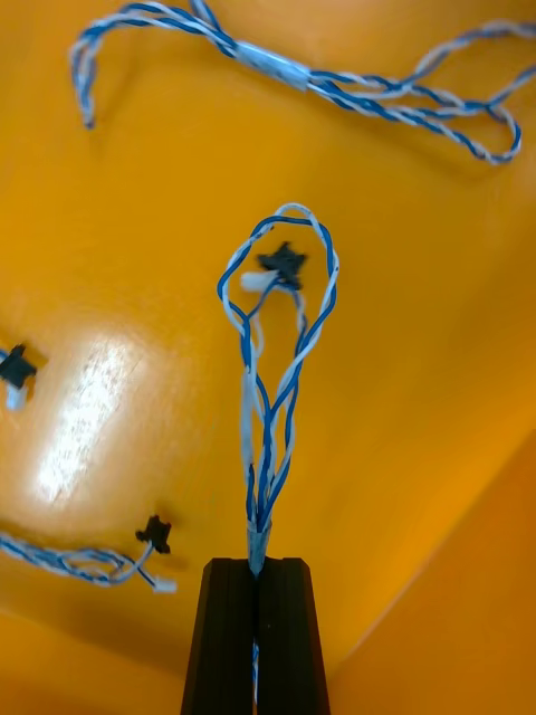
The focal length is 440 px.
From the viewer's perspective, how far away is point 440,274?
5.35 inches

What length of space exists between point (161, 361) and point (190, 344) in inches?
0.45

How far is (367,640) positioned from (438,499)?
71mm

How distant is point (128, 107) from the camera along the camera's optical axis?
0.121 metres

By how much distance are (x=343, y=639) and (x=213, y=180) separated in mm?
184

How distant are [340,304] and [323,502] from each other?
73 mm

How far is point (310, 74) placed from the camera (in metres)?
0.115

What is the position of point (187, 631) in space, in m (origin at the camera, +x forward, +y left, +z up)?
(0.181, 0.030, -0.114)

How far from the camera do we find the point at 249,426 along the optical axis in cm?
15.0

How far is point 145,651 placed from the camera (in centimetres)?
18.4

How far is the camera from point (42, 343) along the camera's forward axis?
142mm

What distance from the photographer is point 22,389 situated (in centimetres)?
14.3

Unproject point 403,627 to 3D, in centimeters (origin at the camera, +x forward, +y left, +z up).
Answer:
(16.9, -5.6, -10.4)

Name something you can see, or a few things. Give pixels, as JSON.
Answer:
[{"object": "twisted cable", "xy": [275, 368]}]

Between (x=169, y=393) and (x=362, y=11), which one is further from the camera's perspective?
(x=169, y=393)

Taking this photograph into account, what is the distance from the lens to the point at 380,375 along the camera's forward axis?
0.146 meters

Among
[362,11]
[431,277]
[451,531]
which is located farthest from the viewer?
[451,531]

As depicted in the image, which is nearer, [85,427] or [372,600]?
[85,427]
